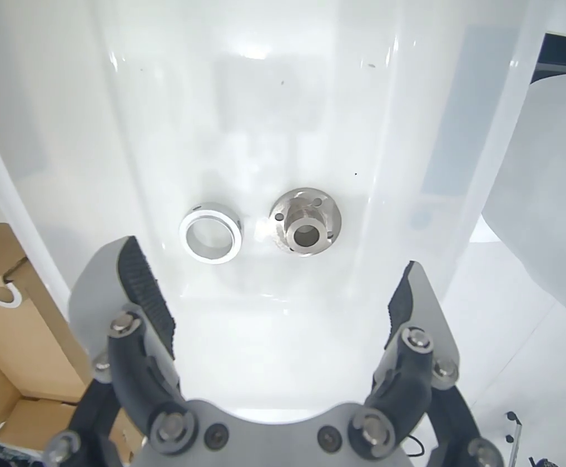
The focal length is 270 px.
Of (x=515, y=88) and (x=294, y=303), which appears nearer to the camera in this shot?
(x=515, y=88)

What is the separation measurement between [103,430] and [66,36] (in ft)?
0.693

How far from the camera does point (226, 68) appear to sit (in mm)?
164

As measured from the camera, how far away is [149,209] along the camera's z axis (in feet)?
0.681

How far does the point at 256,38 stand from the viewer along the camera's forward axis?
157 mm

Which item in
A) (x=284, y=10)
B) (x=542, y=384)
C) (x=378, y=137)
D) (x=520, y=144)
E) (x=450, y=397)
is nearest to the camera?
(x=450, y=397)

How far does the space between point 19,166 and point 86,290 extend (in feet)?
0.604

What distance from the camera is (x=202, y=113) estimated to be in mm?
175

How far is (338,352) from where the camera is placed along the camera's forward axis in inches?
11.62

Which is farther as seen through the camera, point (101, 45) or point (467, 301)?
point (467, 301)

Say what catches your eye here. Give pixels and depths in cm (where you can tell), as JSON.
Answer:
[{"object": "metal flange", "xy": [304, 222], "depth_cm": 18.7}, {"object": "silver ring", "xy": [211, 231]}]

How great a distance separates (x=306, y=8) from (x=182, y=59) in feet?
0.251

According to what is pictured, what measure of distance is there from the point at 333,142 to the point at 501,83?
111 millimetres

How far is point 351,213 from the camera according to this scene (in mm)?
212

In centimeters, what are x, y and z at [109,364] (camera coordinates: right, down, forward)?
(-4.8, 3.6, 6.8)

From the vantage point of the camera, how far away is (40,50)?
0.155 meters

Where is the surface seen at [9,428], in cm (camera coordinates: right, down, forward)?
(-39.6, 27.9, 31.5)

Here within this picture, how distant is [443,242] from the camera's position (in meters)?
0.227
